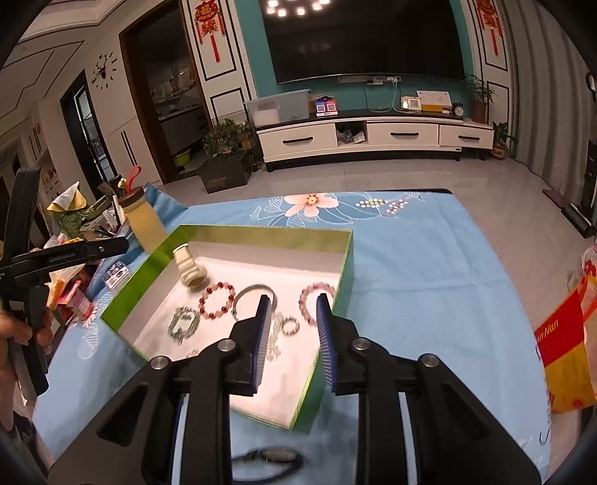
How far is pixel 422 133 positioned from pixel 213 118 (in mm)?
1858

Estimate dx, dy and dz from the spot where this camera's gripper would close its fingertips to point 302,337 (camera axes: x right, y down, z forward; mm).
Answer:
(7, 67, 109)

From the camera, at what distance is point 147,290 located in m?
0.287

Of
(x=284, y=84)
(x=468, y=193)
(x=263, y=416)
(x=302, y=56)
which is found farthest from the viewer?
(x=284, y=84)

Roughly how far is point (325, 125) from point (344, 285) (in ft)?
5.329

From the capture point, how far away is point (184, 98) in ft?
10.223

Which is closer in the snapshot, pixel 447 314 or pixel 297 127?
pixel 447 314

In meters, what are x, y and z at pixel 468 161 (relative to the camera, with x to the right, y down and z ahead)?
(1.544, -0.723, 1.518)

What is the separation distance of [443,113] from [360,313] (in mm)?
2011

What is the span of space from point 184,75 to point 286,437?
4.514 metres

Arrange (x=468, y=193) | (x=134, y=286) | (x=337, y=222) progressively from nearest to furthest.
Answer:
(x=134, y=286) < (x=337, y=222) < (x=468, y=193)

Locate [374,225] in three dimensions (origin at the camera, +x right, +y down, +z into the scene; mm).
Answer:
(133, -28, 368)

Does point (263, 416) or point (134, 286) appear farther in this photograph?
point (134, 286)

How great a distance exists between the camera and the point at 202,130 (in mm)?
3291

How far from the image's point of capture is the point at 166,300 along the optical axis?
0.318m

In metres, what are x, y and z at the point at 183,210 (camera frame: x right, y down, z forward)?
(-0.293, -0.085, 0.547)

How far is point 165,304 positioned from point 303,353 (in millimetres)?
232

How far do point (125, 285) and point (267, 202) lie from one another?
0.330m

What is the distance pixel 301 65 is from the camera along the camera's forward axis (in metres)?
1.465

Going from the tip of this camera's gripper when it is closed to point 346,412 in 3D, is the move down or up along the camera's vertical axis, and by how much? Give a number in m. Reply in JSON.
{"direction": "down", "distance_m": 0.118}

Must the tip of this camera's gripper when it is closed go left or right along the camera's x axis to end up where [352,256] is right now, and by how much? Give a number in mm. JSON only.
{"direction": "right", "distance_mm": 63}

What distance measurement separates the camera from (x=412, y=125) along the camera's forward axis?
1.425 m

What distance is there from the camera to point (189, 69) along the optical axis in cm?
277.2

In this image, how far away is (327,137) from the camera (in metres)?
1.612

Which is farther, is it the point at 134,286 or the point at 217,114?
the point at 217,114

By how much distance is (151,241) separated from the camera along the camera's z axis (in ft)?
1.407

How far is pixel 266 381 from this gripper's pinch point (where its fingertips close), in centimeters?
13.1
